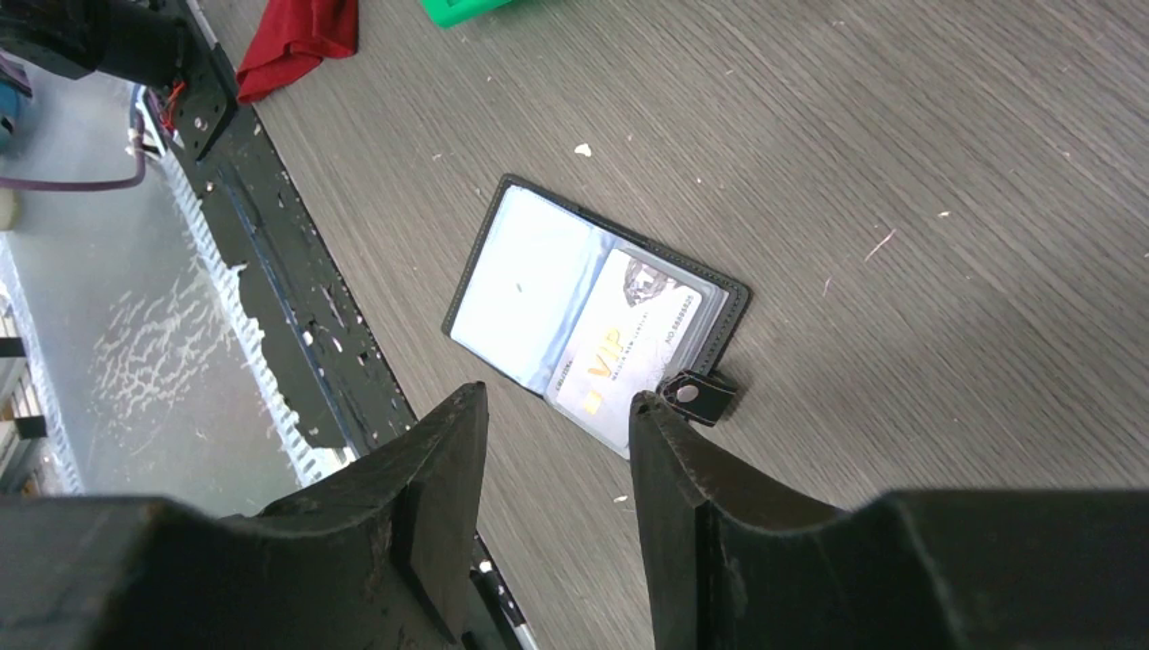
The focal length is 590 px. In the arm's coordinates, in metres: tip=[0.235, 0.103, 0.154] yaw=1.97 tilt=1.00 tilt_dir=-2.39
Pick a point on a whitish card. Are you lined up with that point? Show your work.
Whitish card: pixel (637, 339)
Where the gripper would land if it went straight down: (686, 383)
Offset right in the picture ≈ -0.032 m
Offset up in the picture ≈ 0.020 m
Picture right, in the arm's axes = (cos(yaw), sin(yaw)) = (cos(1.97), sin(1.97)) = (-0.389, 0.921)
Picture up, in the arm's axes = (-sin(yaw), cos(yaw)) = (-0.921, -0.389)
Move = offset right · picture right + offset up · picture up = -0.032 · (-0.389, 0.921) + 0.020 · (-0.921, -0.389) = (-0.006, -0.037) m
Target = tip + move = (0.235, 0.103) + (-0.006, -0.037) = (0.229, 0.066) m
Distance to move = √((-0.006)² + (-0.037)²) = 0.037 m
Lined up (within 0.02 m)? 0.037 ≥ 0.02, so no
